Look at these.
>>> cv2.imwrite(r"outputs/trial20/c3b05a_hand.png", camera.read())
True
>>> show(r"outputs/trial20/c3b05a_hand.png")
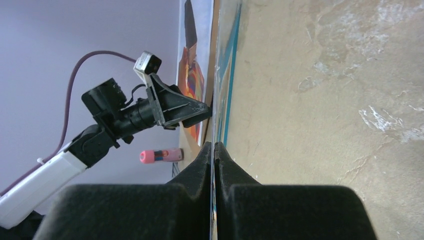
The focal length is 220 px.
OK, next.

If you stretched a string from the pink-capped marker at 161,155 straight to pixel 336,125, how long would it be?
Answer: 57.3 cm
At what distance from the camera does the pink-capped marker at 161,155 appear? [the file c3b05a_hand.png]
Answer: 68.5 cm
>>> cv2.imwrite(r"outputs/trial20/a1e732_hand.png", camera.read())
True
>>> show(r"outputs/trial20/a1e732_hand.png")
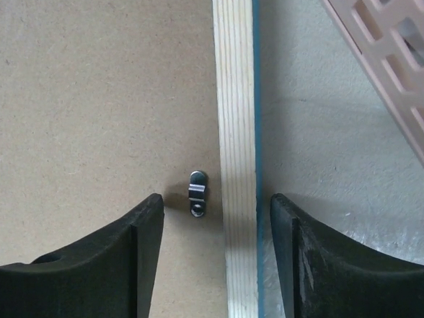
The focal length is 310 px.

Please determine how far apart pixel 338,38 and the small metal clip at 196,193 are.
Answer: 9.4 cm
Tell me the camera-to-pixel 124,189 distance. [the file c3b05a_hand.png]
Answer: 3.4 cm
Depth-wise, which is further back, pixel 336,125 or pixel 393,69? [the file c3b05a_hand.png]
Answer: pixel 336,125
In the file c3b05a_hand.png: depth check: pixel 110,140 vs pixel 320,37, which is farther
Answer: pixel 110,140
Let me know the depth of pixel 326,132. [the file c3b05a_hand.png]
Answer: 20.4 cm
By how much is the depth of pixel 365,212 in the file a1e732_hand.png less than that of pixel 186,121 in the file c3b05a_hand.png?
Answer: 31.1 cm
